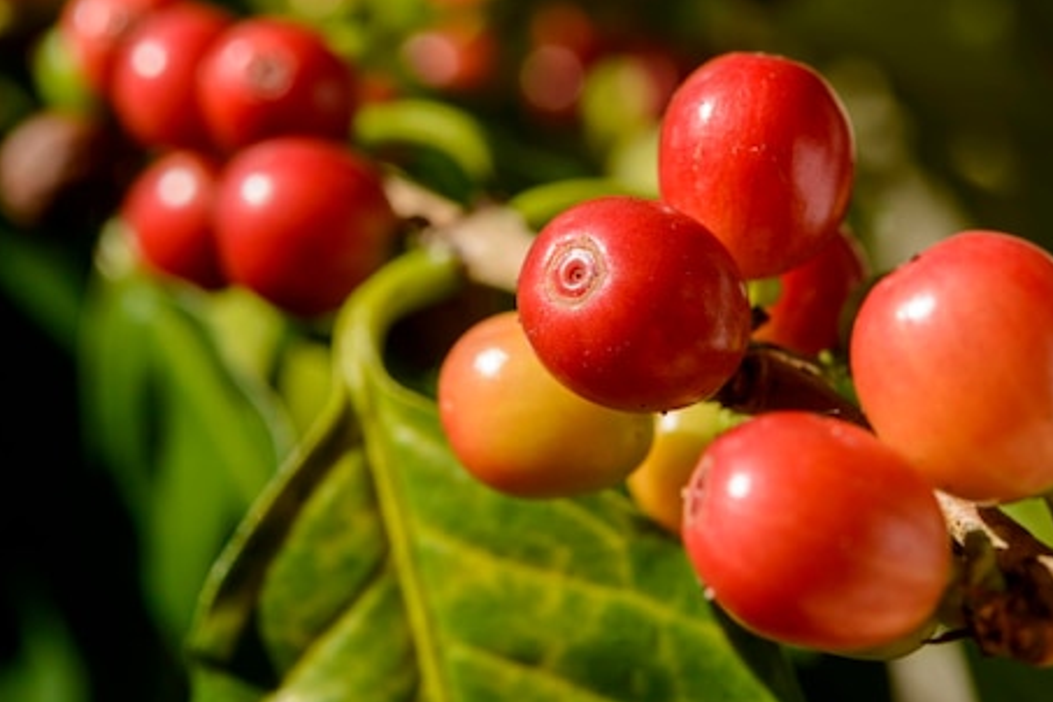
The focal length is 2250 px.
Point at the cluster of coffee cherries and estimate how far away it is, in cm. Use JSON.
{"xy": [796, 473], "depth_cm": 12.4}
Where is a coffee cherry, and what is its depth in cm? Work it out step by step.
Pixel: (817, 533)
Edge pixels: (698, 468), (937, 600)
Size in pixels = √((937 - 698)² + (600 - 468)²) = 273 px
True size ≈ 1.5 cm
Distance from the camera = focal length · true size / size in pixels = 2250 · 1.5 / 273 = 12.4 cm
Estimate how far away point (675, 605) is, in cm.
15.9
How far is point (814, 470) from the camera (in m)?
0.124
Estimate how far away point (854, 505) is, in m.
0.124
